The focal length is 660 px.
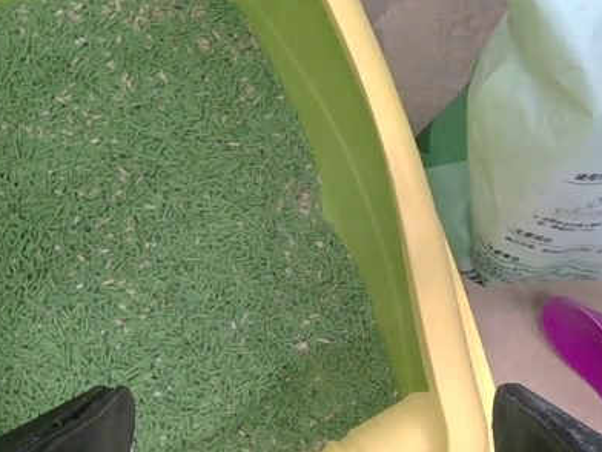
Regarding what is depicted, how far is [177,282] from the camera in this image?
0.355 metres

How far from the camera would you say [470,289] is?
15.98 inches

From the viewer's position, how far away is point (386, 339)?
1.230 feet

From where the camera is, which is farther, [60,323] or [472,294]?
[472,294]

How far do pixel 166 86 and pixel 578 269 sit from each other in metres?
0.241

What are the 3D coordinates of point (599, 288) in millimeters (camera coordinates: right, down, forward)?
(200, 41, 427)

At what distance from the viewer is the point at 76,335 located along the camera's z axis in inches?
13.42

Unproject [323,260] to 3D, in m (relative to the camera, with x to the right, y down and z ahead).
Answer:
(0.013, 0.020, 0.381)

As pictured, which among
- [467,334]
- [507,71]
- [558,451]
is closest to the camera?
[558,451]

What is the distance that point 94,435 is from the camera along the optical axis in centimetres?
12.3

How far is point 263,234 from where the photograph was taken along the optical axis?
0.373 meters

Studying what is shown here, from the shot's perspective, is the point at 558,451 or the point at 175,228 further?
the point at 175,228

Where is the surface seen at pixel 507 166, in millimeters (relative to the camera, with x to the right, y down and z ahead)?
(87, -25, 275)

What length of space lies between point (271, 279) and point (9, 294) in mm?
133

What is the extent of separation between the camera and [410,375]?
35.3 cm

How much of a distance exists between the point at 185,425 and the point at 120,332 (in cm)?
5.8

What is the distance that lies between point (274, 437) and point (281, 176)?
146 millimetres

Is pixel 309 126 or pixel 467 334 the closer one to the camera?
pixel 467 334

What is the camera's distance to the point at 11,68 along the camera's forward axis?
35.7cm

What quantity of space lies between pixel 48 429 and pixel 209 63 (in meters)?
0.298

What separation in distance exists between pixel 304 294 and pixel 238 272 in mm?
39

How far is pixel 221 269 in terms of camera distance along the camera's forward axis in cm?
36.2

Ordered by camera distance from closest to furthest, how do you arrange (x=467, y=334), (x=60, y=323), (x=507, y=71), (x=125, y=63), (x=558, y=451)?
(x=558, y=451)
(x=507, y=71)
(x=467, y=334)
(x=60, y=323)
(x=125, y=63)
